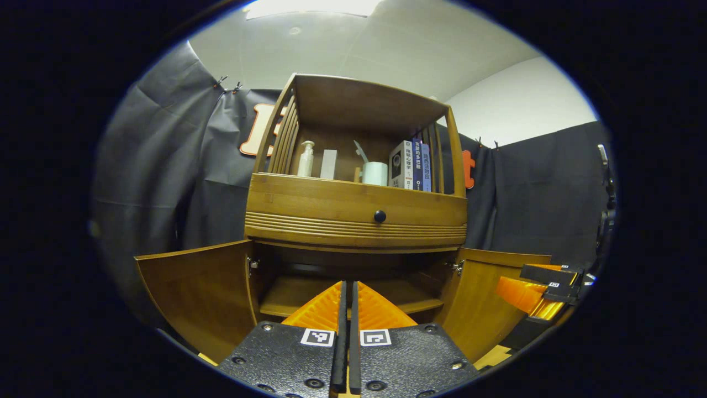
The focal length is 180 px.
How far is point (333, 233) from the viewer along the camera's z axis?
340 mm

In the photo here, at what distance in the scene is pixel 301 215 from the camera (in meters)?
0.336

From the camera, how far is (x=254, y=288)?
13.14 inches

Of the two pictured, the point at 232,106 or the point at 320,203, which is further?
the point at 232,106

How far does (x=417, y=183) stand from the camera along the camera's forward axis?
0.612 metres

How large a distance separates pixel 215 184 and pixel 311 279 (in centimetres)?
65.9

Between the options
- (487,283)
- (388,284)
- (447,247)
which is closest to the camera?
(487,283)

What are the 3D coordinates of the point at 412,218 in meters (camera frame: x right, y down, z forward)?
(0.129, 0.044, 0.367)

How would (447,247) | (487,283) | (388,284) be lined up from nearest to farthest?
1. (487,283)
2. (447,247)
3. (388,284)

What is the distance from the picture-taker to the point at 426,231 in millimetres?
368

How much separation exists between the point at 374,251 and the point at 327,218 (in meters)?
0.126

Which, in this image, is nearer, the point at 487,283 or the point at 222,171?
the point at 487,283

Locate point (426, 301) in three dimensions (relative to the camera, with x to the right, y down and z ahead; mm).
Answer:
(230, 357, 435)

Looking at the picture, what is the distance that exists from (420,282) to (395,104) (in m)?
0.758

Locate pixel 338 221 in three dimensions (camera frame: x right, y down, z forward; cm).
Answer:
(-2.9, 4.7, 34.5)

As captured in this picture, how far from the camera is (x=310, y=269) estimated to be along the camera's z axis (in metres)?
0.679

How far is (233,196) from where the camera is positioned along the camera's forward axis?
0.707 metres

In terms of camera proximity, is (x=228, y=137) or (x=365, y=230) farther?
(x=228, y=137)

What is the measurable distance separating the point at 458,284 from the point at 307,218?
1.414ft

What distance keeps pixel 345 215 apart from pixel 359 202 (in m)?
0.041

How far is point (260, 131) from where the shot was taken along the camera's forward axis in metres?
0.749

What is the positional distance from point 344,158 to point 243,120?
61.9 cm

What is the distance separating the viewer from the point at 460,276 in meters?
0.370
